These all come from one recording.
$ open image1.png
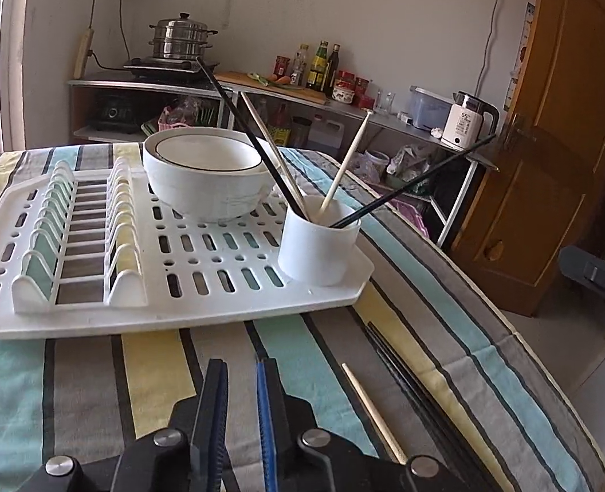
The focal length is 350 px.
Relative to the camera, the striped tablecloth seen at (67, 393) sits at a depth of 17 centimetres.
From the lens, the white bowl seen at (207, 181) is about 31 centimetres away.
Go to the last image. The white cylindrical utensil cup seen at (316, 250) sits 30 centimetres from the camera.
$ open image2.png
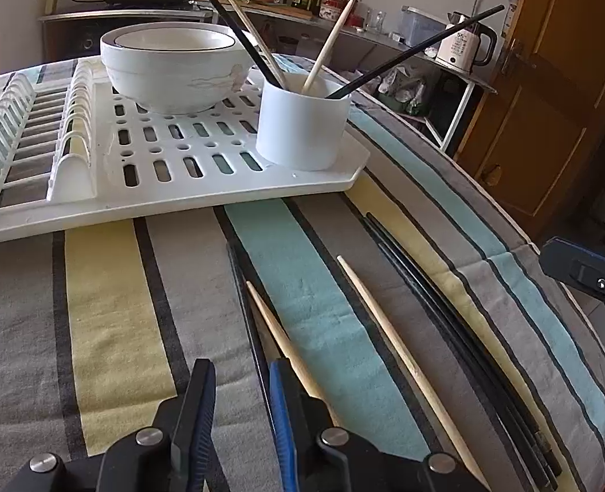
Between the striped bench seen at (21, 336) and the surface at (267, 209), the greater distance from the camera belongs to the surface at (267, 209).
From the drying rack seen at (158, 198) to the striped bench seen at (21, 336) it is 12 centimetres.
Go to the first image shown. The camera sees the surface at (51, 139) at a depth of 118 centimetres.
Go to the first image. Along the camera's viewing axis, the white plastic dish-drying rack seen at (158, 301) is 25 centimetres out.
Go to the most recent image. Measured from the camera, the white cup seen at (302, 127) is 24 centimetres away.
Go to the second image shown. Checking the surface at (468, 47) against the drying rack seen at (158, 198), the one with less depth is the drying rack seen at (158, 198).
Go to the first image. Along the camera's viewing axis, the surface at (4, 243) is 25 centimetres out.
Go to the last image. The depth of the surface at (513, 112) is 132 centimetres.
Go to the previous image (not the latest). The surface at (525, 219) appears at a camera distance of 153 centimetres.
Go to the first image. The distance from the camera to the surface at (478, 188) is 148 centimetres.
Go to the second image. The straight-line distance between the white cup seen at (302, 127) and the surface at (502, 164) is 165 centimetres.
